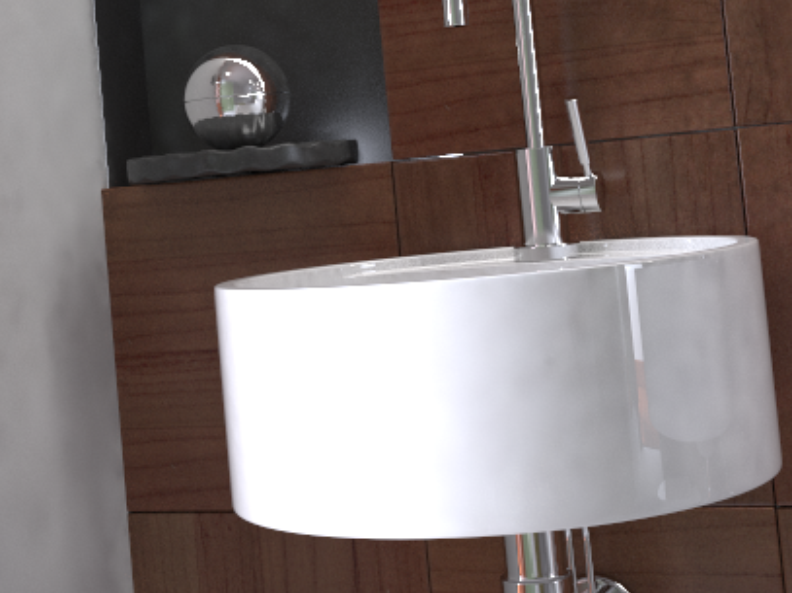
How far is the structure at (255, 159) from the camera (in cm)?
165.0
